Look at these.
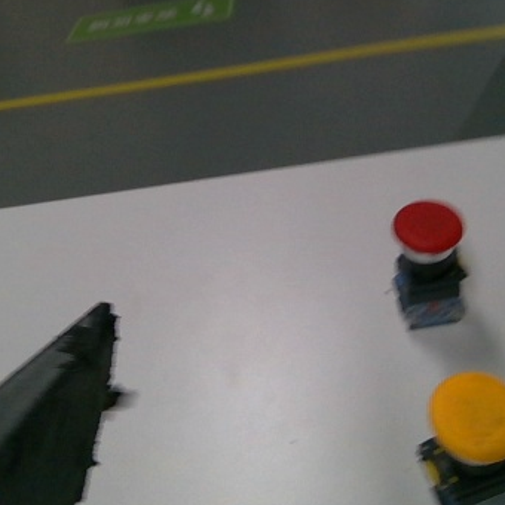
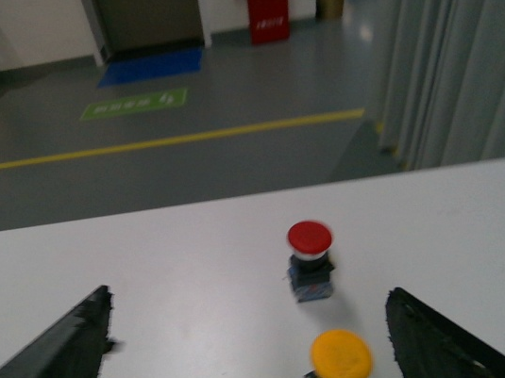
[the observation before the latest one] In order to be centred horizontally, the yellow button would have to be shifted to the left.
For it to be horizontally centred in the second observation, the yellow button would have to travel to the left.
